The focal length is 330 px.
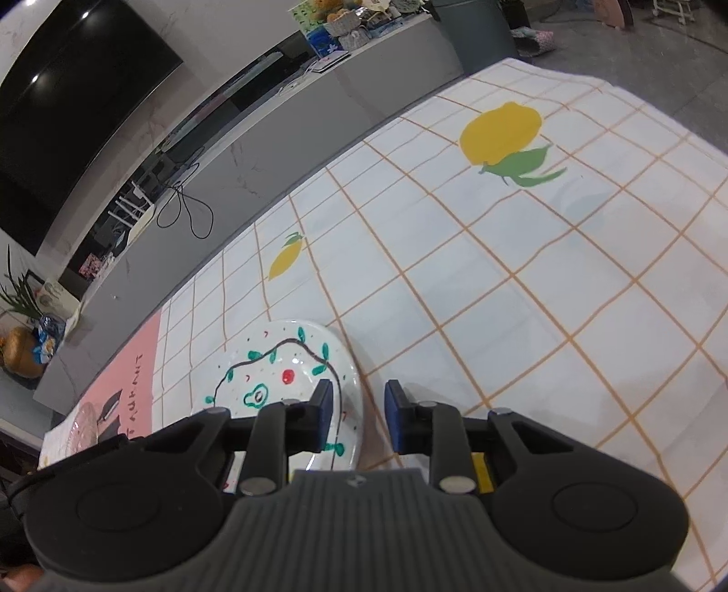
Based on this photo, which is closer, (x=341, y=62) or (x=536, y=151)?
(x=536, y=151)

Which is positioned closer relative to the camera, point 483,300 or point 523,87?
point 483,300

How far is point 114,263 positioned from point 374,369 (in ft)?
5.137

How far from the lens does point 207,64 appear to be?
105.0cm

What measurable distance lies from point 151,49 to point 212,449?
4.901ft

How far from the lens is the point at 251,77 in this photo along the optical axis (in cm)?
121.7

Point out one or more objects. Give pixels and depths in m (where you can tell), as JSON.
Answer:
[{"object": "dark screen", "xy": [68, 105]}, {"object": "plate", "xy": [278, 369], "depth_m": 0.218}]

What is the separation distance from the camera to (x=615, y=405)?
0.111 meters

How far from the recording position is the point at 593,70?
2.585 feet

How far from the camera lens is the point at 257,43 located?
106.0 centimetres

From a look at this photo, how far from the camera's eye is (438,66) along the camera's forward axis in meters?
1.110

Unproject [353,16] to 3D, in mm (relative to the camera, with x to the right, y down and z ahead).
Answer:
(-18, -1149, 984)

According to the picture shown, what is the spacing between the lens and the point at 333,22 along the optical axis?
3.282ft

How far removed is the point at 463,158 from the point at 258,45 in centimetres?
137.4

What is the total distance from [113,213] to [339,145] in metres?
1.104

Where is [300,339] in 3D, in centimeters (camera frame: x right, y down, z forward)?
(-3.7, 2.0, 21.5)

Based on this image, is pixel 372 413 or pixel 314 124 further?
pixel 314 124

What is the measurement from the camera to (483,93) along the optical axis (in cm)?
28.0
